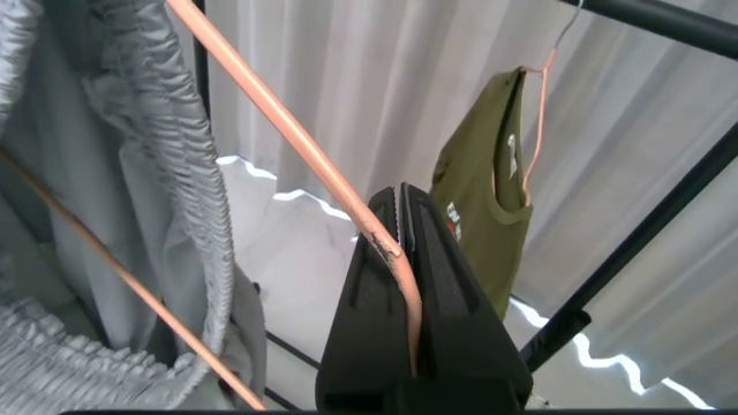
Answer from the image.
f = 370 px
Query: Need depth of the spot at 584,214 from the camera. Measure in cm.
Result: ~119.6 centimetres
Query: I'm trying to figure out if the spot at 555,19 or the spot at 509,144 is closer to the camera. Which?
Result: the spot at 509,144
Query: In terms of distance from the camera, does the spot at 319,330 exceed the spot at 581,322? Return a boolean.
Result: true
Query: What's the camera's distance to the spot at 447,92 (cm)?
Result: ~119.1 centimetres
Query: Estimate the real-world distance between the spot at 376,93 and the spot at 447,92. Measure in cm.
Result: ~25.9 centimetres
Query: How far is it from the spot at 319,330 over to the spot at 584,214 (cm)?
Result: ~95.2 centimetres
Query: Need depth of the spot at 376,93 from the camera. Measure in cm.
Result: ~131.5 centimetres
